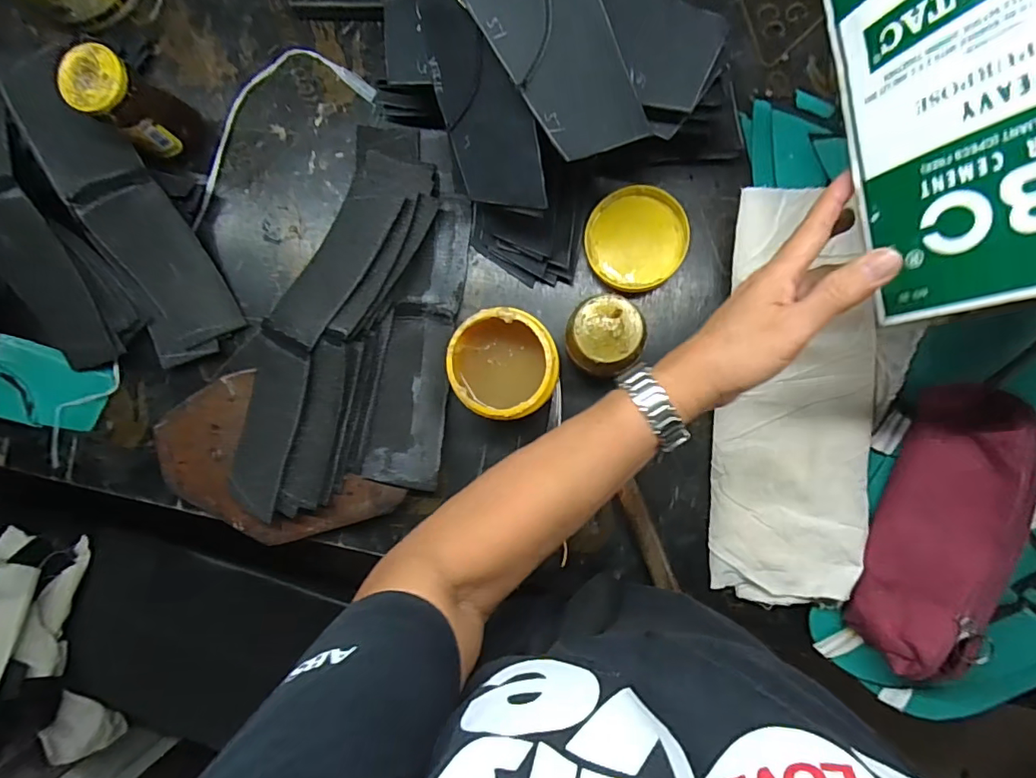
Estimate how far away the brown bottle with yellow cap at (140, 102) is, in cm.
48.3
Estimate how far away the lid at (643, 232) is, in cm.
48.7
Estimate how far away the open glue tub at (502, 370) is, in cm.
45.9
